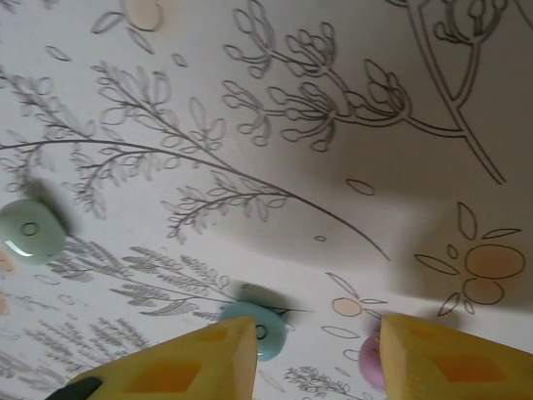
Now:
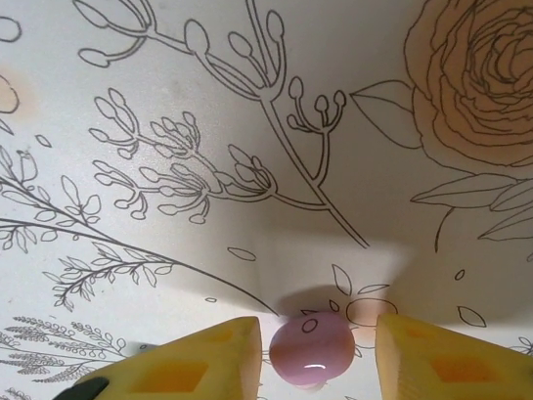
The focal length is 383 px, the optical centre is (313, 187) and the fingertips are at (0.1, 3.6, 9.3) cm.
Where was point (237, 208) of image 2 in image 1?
[363, 134]
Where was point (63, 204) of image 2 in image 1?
[188, 129]
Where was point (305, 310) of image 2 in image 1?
[419, 255]
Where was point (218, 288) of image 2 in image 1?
[330, 226]
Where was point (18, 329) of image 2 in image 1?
[132, 259]
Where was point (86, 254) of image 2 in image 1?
[203, 183]
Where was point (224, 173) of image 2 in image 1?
[355, 93]
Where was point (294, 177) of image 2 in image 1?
[432, 97]
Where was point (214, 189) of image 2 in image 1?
[342, 111]
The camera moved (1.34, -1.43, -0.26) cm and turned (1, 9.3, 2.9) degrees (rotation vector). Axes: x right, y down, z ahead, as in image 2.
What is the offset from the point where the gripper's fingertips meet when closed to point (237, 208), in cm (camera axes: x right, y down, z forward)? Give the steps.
Match in image 1: (363, 134)
Lens distortion: small
Corrected for the turn = (363, 134) rotated by (-1, -9.3, -2.9) degrees = (298, 140)
Shift in y = 140 - 208 = -68 px
Pixels from centre = 140 - 187 = -47 px
Depth = (focal length × move down - pixels from centre × move ahead) / shift = (383 × (-1.43) - (-47) × (-0.26)) / (-68) = (-547.69 - 12.22) / (-68) = -559.91 / (-68) = 8.2 cm
Right of the camera = (x - centre x) × depth / focal length = (237 - 313) × 8.2 / 383 = -1.6 cm
Down from the camera = (y - centre y) × depth / focal length = (208 - 187) × 8.2 / 383 = 0.4 cm
From the fingertips = (right, down, depth) - fingertips = (-1.6, 0.4, 8.2) - (0.1, 3.6, 9.3) = (-1.7, -3.2, -1.1) cm
Between the fingers? no
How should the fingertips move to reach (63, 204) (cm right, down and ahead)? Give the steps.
Match in image 1: (188, 129)
Lens distortion: small
Corrected for the turn = (188, 129) rotated by (-1, -9.3, -2.9) degrees = (112, 140)
Shift in y = 140 - 204 = -64 px
Pixels from centre = 140 - 187 = -47 px
Depth = (focal length × move down - pixels from centre × move ahead) / shift = (383 × (-1.43) - (-47) × (-0.26)) / (-64) = (-547.69 - 12.22) / (-64) = -559.91 / (-64) = 8.7 cm
Right of the camera = (x - centre x) × depth / focal length = (63 - 313) × 8.7 / 383 = -5.7 cm
Down from the camera = (y - centre y) × depth / focal length = (204 - 187) × 8.7 / 383 = 0.4 cm
From the fingertips = (right, down, depth) - fingertips = (-5.7, 0.4, 8.7) - (0.1, 3.6, 9.3) = (-5.8, -3.2, -0.6) cm
Between the fingers? no
